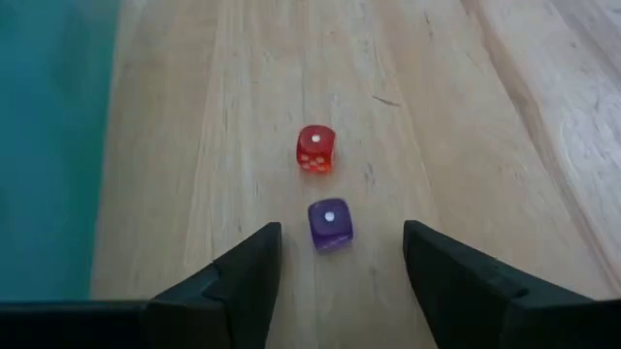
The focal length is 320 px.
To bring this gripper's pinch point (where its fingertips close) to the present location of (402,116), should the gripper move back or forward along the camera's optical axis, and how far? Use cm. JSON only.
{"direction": "forward", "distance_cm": 2.4}

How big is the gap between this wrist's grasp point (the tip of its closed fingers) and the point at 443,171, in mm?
46

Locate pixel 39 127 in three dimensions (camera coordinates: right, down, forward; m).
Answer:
(-0.091, -0.017, 0.103)

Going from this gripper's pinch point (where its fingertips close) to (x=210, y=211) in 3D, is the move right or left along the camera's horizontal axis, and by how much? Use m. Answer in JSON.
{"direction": "left", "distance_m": 0.048}

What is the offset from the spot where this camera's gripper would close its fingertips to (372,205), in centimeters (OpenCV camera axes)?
(1.1, -0.9, 0.5)

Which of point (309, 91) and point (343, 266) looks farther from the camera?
point (309, 91)

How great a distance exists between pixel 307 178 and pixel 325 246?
29 mm

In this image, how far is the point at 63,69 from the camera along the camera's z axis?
122 mm

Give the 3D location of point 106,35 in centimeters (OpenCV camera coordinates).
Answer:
(-10.8, -7.4, 16.2)

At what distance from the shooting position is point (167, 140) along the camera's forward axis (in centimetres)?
13.4

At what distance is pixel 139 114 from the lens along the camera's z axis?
14.3 cm

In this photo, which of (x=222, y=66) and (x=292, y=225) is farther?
(x=222, y=66)

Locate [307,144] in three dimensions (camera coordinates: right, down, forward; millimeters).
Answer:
(-2, -12, 114)

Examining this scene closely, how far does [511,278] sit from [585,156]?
88mm

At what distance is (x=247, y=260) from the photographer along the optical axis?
76 mm

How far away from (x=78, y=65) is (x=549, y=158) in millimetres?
196

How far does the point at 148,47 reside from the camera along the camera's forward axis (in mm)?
166

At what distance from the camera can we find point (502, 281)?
0.07m

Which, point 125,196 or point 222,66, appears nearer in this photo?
point 125,196

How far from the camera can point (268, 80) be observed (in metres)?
0.15

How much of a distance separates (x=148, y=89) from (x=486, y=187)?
0.15 metres

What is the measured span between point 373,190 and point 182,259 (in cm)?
7.2

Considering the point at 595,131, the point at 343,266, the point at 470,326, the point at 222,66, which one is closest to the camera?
the point at 470,326

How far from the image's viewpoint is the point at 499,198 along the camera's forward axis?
0.11 meters

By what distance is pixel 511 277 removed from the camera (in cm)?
6.6

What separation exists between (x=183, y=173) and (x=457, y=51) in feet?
0.46

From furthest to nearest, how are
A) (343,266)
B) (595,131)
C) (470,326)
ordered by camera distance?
(595,131) → (343,266) → (470,326)
